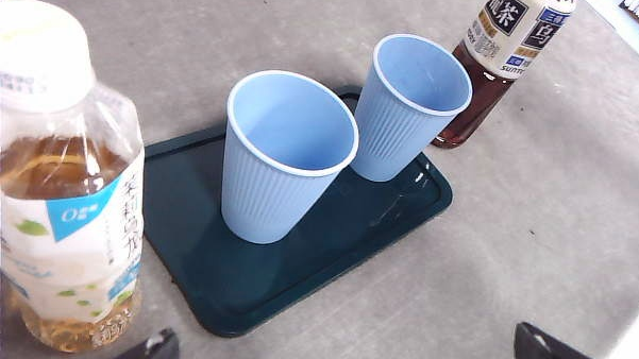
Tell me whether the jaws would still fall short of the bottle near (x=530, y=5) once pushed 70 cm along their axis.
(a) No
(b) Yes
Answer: (a)
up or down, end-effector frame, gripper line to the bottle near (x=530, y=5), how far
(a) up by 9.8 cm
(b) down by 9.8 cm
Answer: (a)
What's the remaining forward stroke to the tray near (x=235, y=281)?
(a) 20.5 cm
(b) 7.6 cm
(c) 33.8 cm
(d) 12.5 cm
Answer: (a)
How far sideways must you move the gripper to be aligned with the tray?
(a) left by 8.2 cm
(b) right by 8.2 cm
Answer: (a)
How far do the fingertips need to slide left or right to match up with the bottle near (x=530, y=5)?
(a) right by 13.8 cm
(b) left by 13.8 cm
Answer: (a)
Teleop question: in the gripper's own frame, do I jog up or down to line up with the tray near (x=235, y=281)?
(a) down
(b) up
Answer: (a)
